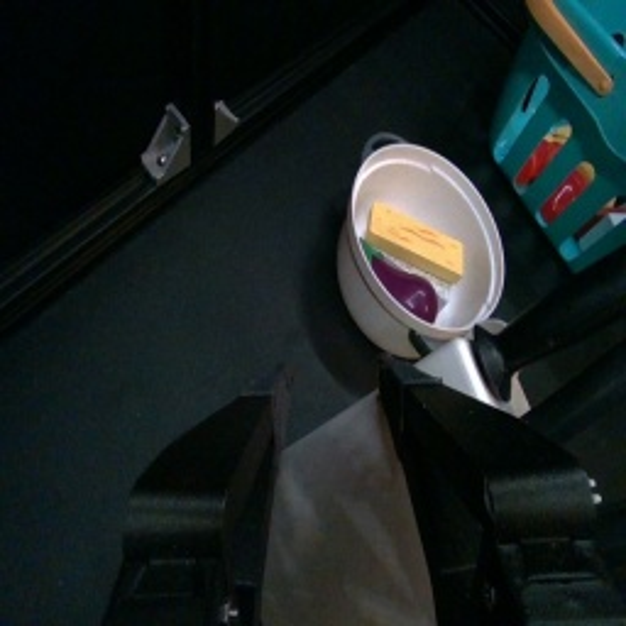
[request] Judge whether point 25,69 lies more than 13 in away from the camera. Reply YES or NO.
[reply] NO
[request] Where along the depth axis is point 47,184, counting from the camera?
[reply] That's 0.213 m.
